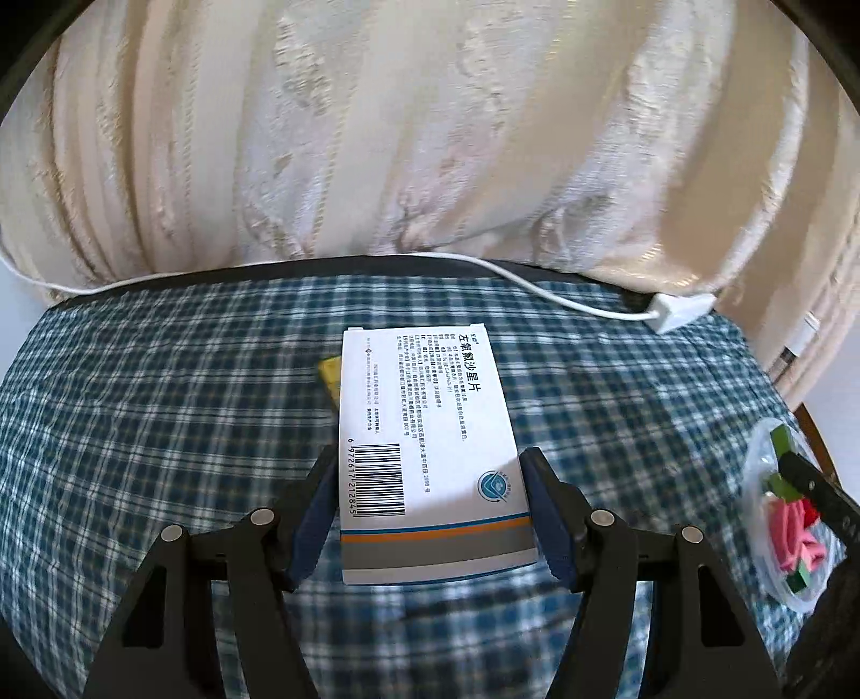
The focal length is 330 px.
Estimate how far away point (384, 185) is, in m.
0.298
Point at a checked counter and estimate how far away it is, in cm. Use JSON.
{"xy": [162, 420], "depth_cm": 19.2}
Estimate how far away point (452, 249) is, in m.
0.377
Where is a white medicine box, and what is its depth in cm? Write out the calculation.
Position in the image: (425, 447)
Opposite edges: (337, 458), (517, 448)
Size in the image = √((517 - 337)² + (458 - 448)²) = 180 px
Real size ≈ 6.3 cm
Distance = focal length × real size / size in the image = 330 × 6.3 / 180 = 11.6 cm
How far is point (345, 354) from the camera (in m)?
0.133
